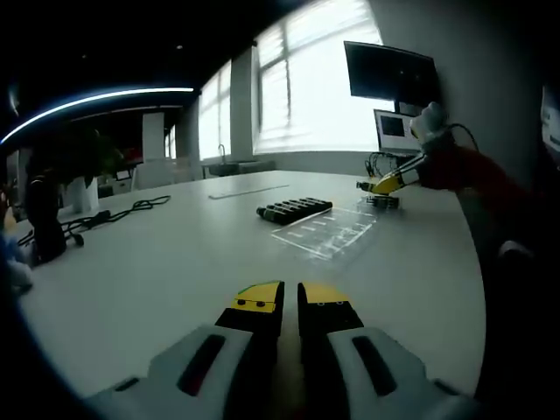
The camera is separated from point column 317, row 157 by 1.79m.
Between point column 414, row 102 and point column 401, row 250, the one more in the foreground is point column 401, row 250.
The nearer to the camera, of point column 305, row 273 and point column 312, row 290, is point column 312, row 290.
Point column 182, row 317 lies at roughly 0.11m from the camera.
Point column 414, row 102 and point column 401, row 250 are 1.11m apart.
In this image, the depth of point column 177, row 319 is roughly 0.11m.
